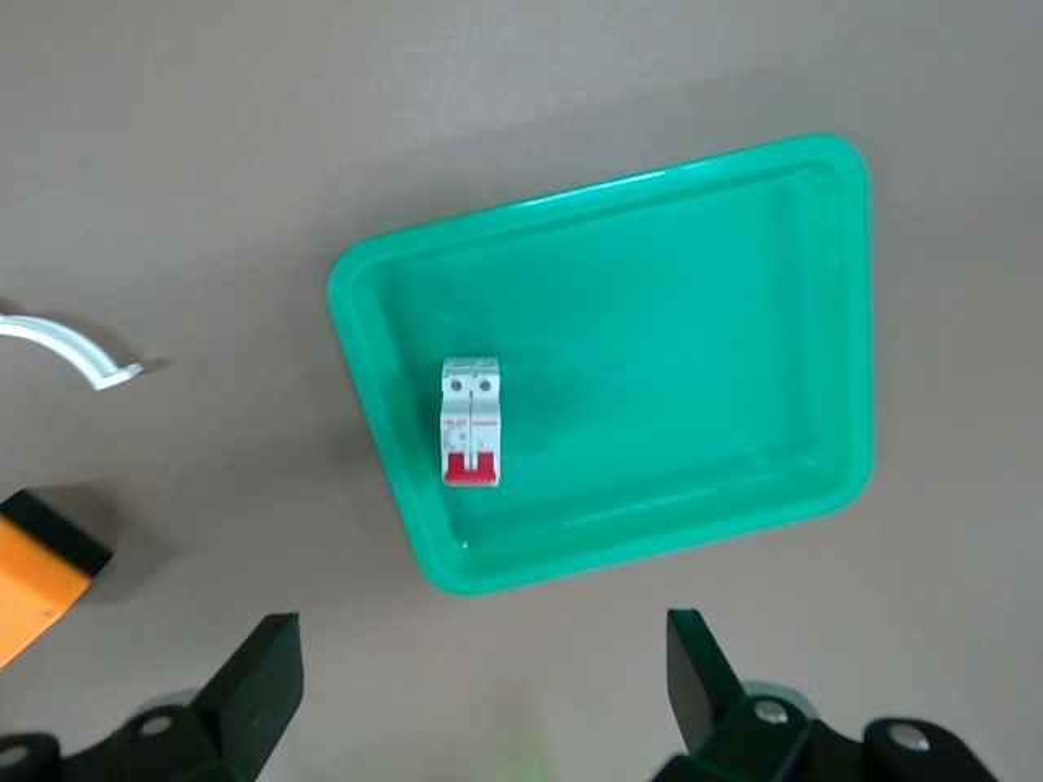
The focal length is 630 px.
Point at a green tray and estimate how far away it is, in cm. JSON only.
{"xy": [672, 316], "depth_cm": 42.6}
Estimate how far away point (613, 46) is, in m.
0.365
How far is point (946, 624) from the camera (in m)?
0.547
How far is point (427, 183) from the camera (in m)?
0.385
